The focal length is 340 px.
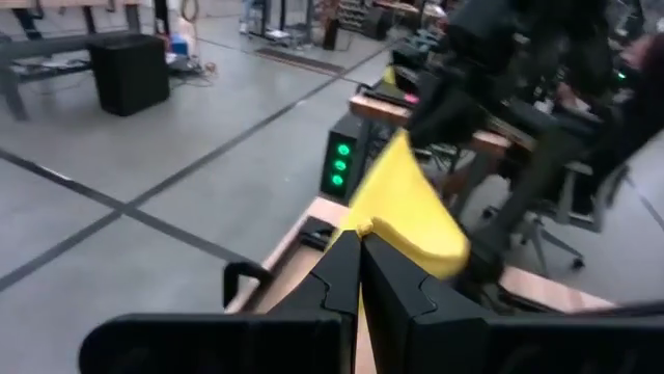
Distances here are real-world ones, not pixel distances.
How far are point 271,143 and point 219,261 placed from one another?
1273 millimetres

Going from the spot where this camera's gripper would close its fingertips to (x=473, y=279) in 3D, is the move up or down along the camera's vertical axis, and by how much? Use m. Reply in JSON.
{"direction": "down", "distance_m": 0.154}

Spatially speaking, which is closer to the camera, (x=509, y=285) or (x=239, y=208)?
(x=509, y=285)

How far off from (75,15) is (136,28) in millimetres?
420

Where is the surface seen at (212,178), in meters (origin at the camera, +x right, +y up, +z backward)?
(-0.810, 0.079, -2.221)

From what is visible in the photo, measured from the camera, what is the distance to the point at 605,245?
7.524ft

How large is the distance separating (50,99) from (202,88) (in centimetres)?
122.6

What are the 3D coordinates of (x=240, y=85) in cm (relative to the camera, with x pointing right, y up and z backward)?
(-101.1, 111.8, -359.1)

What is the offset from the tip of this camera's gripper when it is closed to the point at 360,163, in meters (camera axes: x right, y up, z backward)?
(0.139, 0.171, -1.825)

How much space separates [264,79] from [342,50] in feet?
6.54

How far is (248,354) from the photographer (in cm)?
3.4

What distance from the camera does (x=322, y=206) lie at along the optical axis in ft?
2.78

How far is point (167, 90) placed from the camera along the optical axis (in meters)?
3.03

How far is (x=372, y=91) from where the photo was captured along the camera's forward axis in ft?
5.62

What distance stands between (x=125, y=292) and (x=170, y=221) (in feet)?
1.54

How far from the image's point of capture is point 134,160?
2239mm

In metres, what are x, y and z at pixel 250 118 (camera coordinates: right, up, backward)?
(-0.756, 0.641, -3.025)

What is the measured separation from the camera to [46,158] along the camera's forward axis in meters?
2.10

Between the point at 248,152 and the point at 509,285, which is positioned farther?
the point at 248,152

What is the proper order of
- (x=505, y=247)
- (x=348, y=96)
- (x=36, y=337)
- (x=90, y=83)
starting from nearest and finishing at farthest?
(x=505, y=247) → (x=36, y=337) → (x=90, y=83) → (x=348, y=96)

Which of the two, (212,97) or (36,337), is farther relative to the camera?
(212,97)

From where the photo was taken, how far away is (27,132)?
90.02 inches

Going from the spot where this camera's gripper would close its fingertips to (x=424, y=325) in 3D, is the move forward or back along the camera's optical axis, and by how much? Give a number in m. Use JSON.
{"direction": "back", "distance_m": 0.056}

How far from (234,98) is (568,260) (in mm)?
3068

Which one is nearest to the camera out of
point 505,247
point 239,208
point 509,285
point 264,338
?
point 264,338

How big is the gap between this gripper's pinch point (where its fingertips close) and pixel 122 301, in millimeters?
1664

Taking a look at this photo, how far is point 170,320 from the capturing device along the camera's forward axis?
0.111 feet
